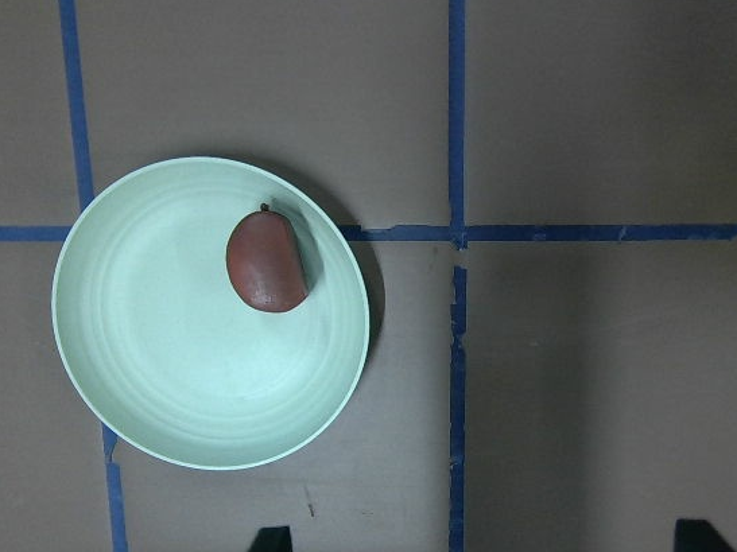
Determine the physical width of the plate near [206, 381].
Options: 20 centimetres | 39 centimetres
=> 20 centimetres
